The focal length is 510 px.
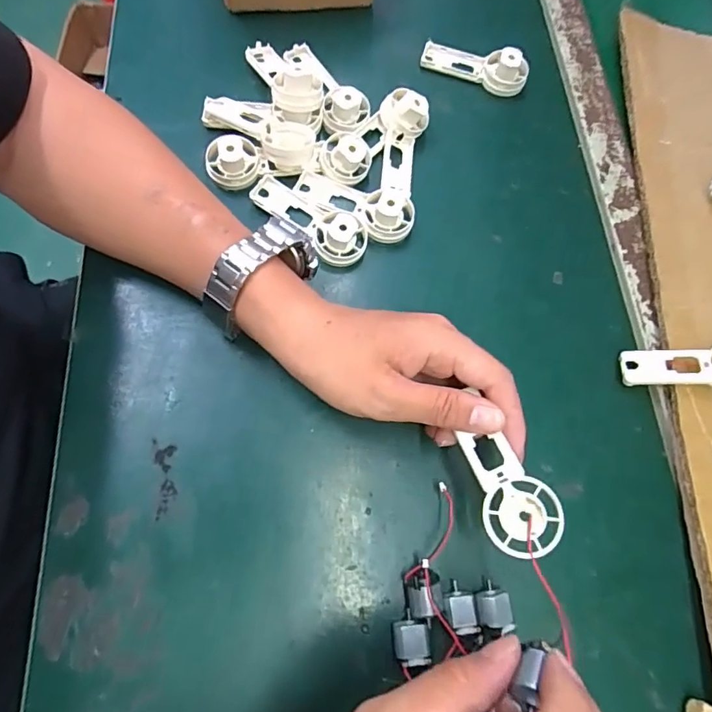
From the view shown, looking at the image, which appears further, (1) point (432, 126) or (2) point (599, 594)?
(1) point (432, 126)

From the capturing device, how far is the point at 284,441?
0.334 metres

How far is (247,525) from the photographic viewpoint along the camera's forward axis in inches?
12.58

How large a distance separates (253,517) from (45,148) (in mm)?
260

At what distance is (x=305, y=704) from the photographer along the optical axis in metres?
0.293

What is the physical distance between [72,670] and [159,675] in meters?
0.046

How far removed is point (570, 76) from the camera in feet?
1.473

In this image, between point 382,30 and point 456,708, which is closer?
point 456,708

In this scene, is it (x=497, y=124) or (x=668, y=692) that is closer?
(x=668, y=692)

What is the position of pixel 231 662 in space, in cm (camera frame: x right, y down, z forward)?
(-6.9, 16.9, 29.8)

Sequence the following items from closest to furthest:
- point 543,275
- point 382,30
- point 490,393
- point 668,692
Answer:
1. point 490,393
2. point 668,692
3. point 543,275
4. point 382,30

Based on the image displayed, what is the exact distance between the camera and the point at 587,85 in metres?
0.448

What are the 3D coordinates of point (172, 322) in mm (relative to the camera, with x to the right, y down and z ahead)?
(-124, -24, 346)

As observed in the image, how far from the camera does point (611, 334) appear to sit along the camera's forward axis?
1.225ft

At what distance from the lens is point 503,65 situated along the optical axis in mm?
416

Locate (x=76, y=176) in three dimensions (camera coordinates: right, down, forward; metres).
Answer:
(-0.174, -0.113, 0.309)

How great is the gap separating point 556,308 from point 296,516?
23.9 centimetres

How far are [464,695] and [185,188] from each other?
0.973 ft

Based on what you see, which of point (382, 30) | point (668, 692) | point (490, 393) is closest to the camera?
point (490, 393)

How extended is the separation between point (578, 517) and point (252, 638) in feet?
0.703

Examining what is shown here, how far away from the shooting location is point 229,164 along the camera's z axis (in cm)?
36.1

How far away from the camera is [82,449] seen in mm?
323

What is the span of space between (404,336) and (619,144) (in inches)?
12.49
